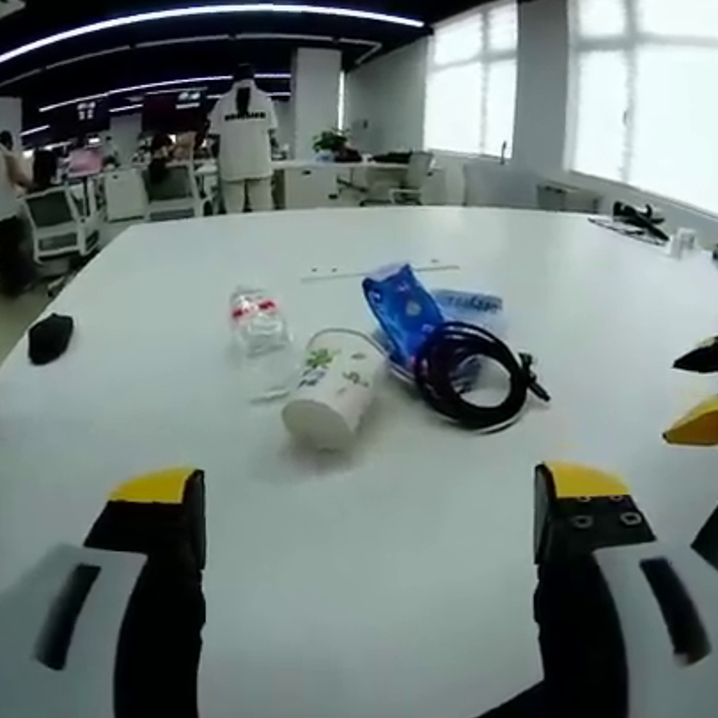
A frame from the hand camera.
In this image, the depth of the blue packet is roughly thirty-nine centimetres.
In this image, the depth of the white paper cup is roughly twenty-five centimetres.
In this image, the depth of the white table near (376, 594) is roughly sixteen centimetres.
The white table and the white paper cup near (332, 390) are fourteen centimetres apart.
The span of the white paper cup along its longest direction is ten centimetres.
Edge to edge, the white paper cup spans five centimetres.
